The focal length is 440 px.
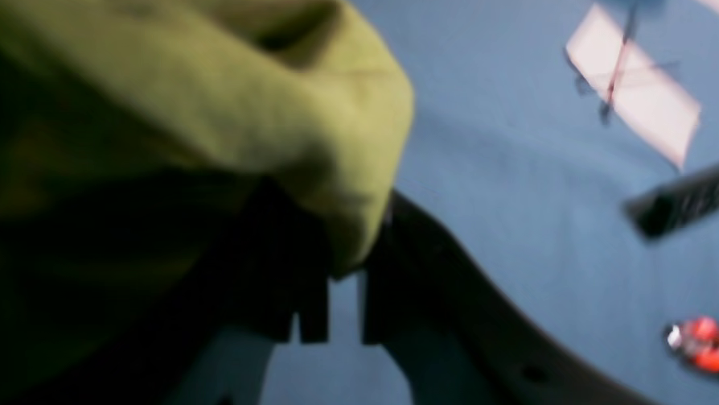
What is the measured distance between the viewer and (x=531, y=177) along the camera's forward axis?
1.024 ft

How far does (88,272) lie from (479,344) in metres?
0.155

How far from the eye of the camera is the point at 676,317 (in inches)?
12.88

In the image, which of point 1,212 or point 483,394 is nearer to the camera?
point 483,394

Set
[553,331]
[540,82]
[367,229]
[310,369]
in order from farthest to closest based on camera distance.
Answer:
[540,82]
[553,331]
[310,369]
[367,229]

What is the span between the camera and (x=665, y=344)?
315 millimetres

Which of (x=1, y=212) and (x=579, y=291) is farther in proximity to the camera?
(x=579, y=291)

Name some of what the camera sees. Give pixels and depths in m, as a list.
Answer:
- black remote [697,195]: 0.343 m
- white paper sheet [634,91]: 0.394 m

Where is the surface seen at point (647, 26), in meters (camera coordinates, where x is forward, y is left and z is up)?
(0.436, -0.274, 0.168)

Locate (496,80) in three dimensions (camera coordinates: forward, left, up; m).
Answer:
(0.327, -0.099, 0.089)

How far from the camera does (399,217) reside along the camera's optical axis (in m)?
0.090

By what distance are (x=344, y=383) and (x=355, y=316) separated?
3.3 centimetres

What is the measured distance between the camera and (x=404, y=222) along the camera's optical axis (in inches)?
3.49

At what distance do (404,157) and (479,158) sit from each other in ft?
0.191

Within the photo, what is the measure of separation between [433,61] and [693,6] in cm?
37.5

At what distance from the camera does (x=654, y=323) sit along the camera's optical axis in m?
0.317

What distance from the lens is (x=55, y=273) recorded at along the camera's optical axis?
0.159 metres

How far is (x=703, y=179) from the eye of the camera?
1.159 ft
